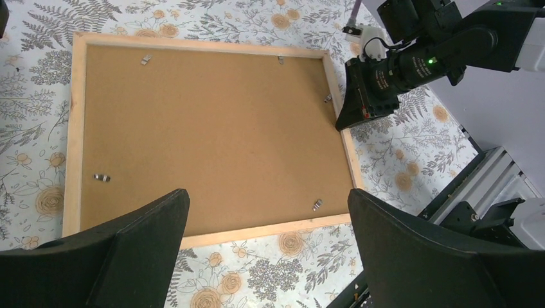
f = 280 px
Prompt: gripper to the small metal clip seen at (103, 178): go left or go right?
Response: Left.

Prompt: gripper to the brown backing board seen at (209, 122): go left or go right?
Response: Left.

